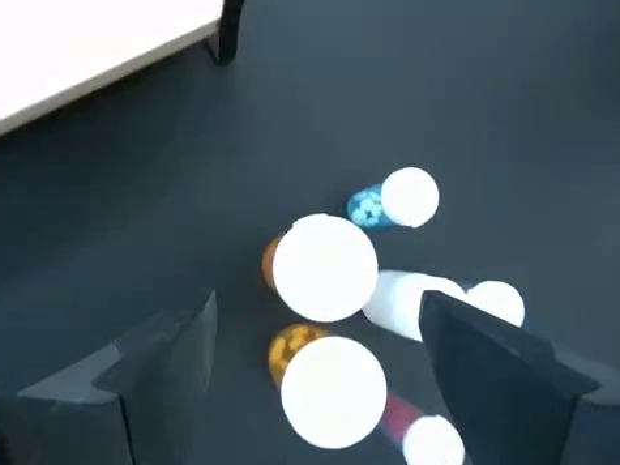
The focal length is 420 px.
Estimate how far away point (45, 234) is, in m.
0.236
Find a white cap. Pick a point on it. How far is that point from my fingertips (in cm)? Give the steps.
Where the fingertips would meet: pixel (320, 307), depth ≈ 11.0 cm
White cap: pixel (334, 388), depth ≈ 18.7 cm
Forward = object depth − fingertip depth = 18.7 − 11.0 = 7.7 cm
Right of the fingertips ≈ 1.3 cm
Down from the fingertips ≈ 4.9 cm
Straight-line distance = √(forward² + right² + down²) = √(7.7² + 1.3² + 4.9²) = 9.2 cm
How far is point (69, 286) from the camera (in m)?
0.238
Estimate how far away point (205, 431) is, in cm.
24.8
